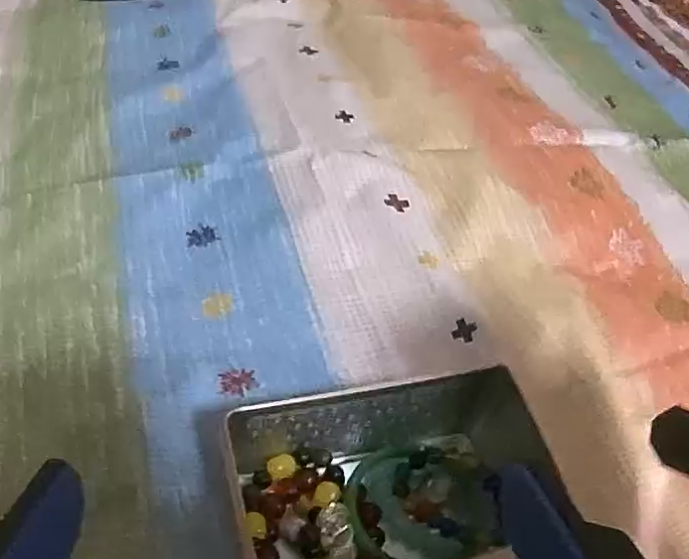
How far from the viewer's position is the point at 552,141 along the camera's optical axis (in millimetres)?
533

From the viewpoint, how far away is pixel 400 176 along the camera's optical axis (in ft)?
1.516

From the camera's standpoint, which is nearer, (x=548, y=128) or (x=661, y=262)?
(x=661, y=262)

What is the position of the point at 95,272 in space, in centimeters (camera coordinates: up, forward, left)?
(0.5, 36.6, 15.7)

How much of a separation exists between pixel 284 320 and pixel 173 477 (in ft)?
0.392

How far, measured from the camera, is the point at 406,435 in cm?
30.7

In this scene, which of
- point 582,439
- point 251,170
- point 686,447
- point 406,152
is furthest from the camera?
point 406,152

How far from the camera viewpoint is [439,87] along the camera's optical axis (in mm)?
565

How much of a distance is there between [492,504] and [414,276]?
0.160 m

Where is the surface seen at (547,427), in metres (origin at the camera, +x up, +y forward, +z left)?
(-0.085, 0.336, -0.120)

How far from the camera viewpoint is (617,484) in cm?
31.4

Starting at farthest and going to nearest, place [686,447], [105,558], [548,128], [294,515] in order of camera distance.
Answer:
[548,128]
[294,515]
[105,558]
[686,447]

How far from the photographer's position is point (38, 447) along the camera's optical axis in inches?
11.03

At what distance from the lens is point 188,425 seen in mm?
309

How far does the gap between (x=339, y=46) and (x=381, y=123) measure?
0.449 feet

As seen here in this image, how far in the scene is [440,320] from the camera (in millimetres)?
379

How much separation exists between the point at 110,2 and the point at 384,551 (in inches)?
24.48

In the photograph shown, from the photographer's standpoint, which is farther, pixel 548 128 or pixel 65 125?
pixel 548 128

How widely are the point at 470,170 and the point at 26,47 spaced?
449mm

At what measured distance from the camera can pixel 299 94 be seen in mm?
519

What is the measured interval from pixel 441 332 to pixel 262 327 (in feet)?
0.359

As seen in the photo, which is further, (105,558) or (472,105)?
(472,105)

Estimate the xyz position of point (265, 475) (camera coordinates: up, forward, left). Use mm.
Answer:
(-96, 287, 38)
